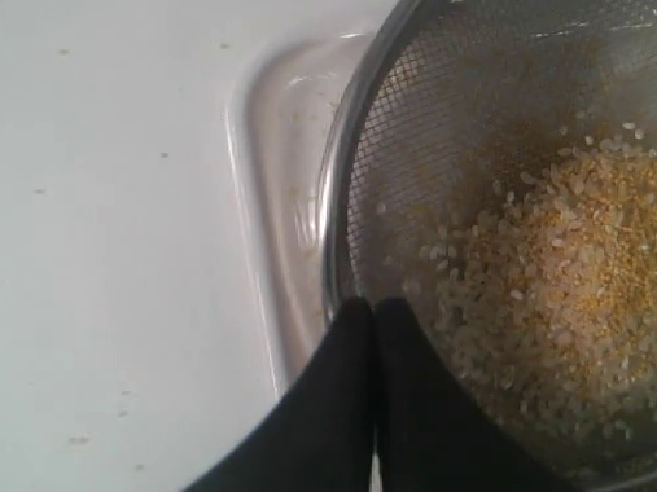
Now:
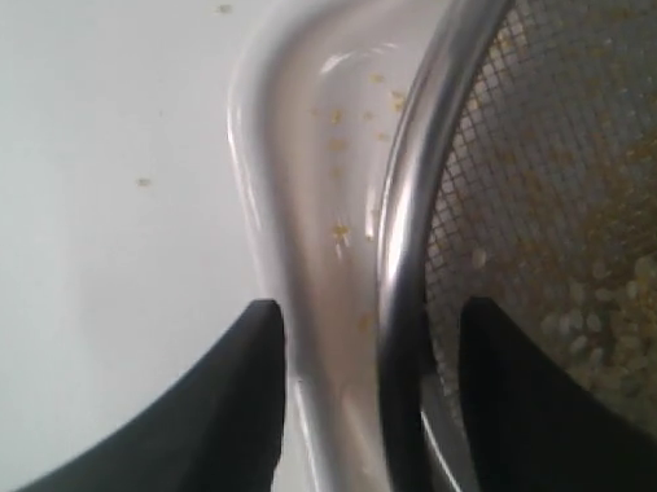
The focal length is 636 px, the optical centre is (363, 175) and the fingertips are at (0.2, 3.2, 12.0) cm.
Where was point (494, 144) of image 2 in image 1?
[393, 136]
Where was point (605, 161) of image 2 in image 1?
[464, 153]
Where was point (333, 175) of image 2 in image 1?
[290, 156]
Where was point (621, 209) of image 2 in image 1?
[472, 182]
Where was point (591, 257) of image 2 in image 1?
[451, 210]
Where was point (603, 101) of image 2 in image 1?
[463, 116]
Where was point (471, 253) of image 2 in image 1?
[376, 204]
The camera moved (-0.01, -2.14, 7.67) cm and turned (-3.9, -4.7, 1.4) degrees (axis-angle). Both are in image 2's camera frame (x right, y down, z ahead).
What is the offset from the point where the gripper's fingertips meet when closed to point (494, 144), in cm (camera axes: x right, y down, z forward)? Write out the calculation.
Match in image 1: (393, 136)
Lens distortion: small
Without the rotation = (393, 136) rotated by (3.9, 4.7, -1.4) degrees = (444, 90)
Shift in y = 90 - 144 = -54 px
Pixels from centre = 90 - 175 = -85 px
Depth = (focal length * move down - pixels from centre * move ahead) / shift = (636 * (-2.14) - (-85) * 7.67) / (-54) = (-1361.04 - (-651.95)) / (-54) = -709.09 / (-54) = 13.1 cm
Right of the camera = (x - centre x) * depth / focal length = (494 - 363) * 13.1 / 636 = 2.7 cm
Down from the camera = (y - centre y) * depth / focal length = (144 - 175) * 13.1 / 636 = -0.6 cm
From the fingertips = (right, down, depth) - fingertips = (2.7, -0.6, 13.1) - (0.2, 3.2, 12.0) = (2.5, -3.8, 1.1) cm
Between the fingers? no
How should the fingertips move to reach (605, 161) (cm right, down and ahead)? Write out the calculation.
Match in image 1: (464, 153)
Lens distortion: small
Without the rotation = (464, 153) rotated by (3.9, 4.7, -1.4) degrees = (518, 106)
Shift in x = 518 - 605 = -87 px
Pixels from centre = 518 - 363 = 155 px
Depth = (focal length * move right - pixels from centre * move ahead) / shift = (636 * (-0.01) - 155 * 7.67) / (-87) = (-6.36 - 1188.85) / (-87) = -1195.21 / (-87) = 13.7 cm
Right of the camera = (x - centre x) * depth / focal length = (605 - 363) * 13.7 / 636 = 5.2 cm
Down from the camera = (y - centre y) * depth / focal length = (161 - 175) * 13.7 / 636 = -0.3 cm
From the fingertips = (right, down, depth) - fingertips = (5.2, -0.3, 13.7) - (0.2, 3.2, 12.0) = (5.0, -3.5, 1.7) cm
Between the fingers? no
